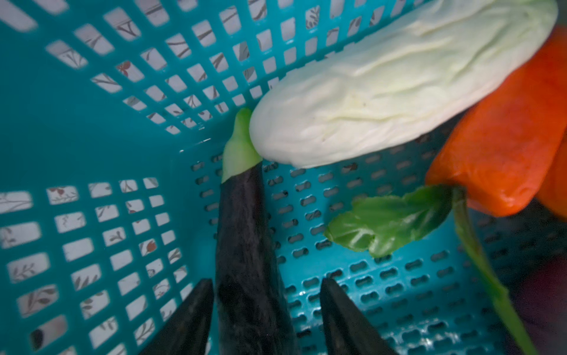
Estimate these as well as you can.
### If y grows downward from the top of the photo, does the white vegetable @ (398,83) have a smaller y than the dark eggplant @ (242,230)?
yes

### Would pushing the white vegetable @ (398,83) toward the gripper mean moving it leftward in the camera's view?
yes

### If the white vegetable @ (398,83) stays put and the dark eggplant @ (242,230) is nudged so they separate, which way is the dark eggplant @ (242,230) nudged, left or right, as the camera sees it?
left

